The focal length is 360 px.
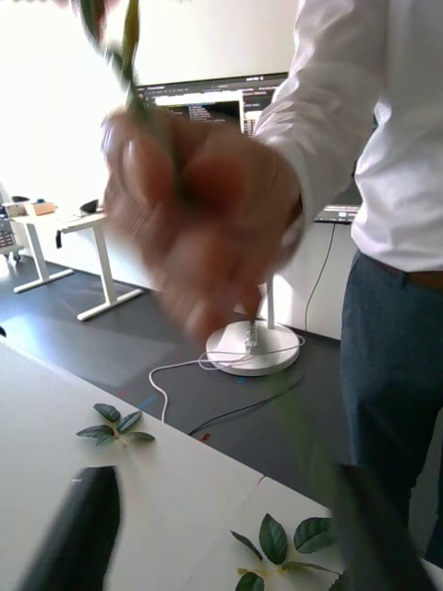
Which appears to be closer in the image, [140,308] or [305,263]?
[305,263]

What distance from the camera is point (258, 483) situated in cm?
48.9

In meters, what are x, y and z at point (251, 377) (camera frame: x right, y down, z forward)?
(0.184, 0.429, 1.939)

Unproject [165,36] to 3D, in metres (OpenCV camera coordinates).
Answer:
(-0.287, -1.456, 2.006)

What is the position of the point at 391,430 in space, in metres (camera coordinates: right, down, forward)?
(0.334, 0.256, 0.689)

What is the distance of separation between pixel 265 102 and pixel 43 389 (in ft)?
4.691

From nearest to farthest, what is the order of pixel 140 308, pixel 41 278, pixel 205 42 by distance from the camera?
1. pixel 205 42
2. pixel 140 308
3. pixel 41 278

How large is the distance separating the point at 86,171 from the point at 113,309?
1151 mm

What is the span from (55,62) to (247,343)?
8.242ft

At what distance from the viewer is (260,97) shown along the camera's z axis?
1.551m

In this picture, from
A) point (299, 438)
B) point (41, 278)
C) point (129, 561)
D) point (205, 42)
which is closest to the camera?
point (129, 561)

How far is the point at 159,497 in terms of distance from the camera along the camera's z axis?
18.96 inches

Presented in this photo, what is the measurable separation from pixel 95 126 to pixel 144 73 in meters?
0.683

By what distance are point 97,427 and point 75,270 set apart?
344.4 cm

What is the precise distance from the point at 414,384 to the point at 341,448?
3.221 ft

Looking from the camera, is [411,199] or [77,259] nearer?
[411,199]

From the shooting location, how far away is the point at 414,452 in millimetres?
707

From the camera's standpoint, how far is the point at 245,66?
1.815m

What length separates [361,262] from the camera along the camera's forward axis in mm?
631

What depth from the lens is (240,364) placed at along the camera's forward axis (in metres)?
1.961

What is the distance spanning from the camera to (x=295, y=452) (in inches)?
57.22

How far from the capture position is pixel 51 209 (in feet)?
9.523

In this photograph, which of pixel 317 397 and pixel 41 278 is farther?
pixel 41 278
